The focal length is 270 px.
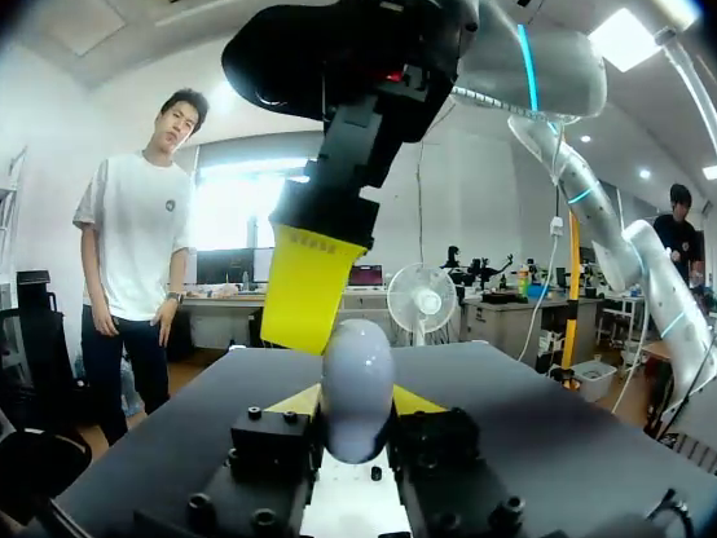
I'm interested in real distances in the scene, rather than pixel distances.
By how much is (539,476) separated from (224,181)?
11.688 feet

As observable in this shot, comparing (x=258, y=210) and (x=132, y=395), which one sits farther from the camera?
(x=258, y=210)

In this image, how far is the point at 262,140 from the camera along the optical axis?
2.880 m

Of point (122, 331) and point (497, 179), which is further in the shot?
point (497, 179)

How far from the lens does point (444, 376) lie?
472mm

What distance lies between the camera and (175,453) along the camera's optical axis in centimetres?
20.5

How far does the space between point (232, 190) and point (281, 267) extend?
3385 mm

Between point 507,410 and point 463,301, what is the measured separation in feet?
5.081

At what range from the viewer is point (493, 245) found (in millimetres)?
2940

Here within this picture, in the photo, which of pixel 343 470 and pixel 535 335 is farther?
pixel 535 335

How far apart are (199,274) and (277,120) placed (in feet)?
6.014

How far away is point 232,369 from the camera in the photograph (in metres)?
0.504

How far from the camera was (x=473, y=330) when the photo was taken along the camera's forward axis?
1703 millimetres

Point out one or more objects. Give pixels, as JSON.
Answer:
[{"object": "pale earbud case", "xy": [359, 369]}]

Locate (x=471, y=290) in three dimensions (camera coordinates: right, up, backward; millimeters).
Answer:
(805, -145, -1818)

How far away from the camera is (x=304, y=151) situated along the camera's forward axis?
9.565 ft

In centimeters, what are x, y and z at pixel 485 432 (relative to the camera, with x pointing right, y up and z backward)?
(16.2, -20.3, -27.0)

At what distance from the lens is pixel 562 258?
2.835 meters
